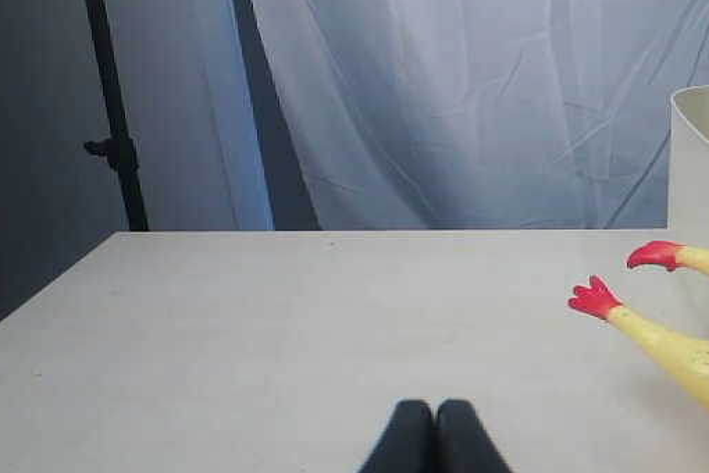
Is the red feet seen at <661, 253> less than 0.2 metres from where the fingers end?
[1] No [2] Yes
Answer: 1
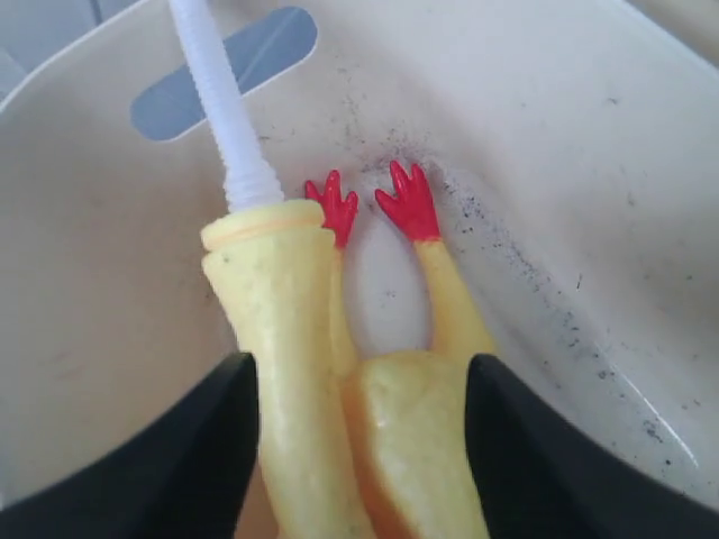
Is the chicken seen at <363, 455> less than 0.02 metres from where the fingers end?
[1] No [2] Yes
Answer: 1
